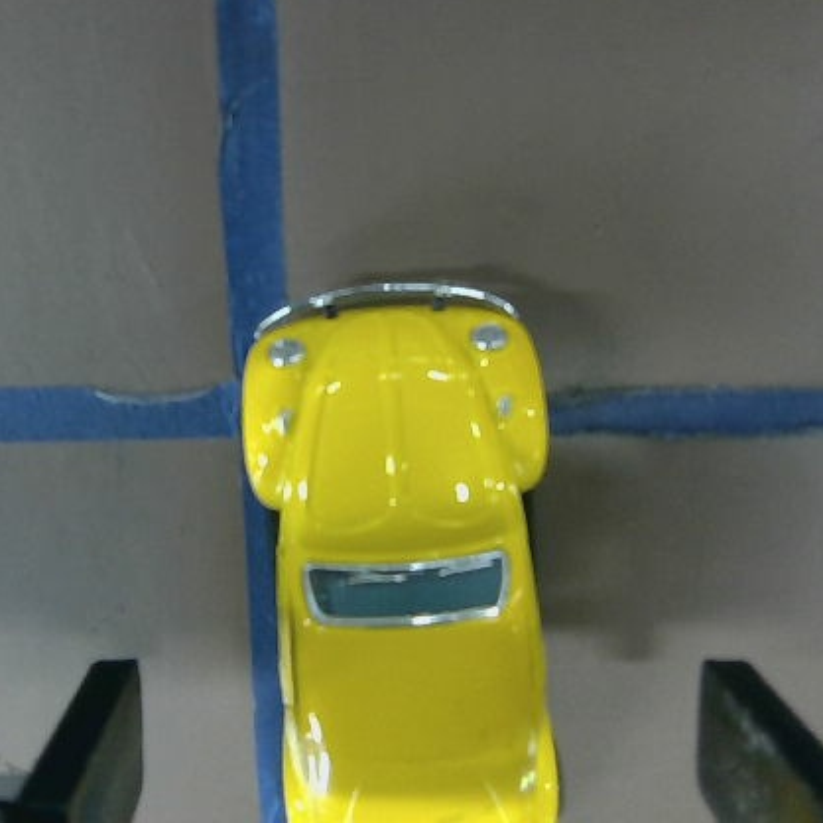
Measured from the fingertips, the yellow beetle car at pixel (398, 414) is 0.055 meters away.
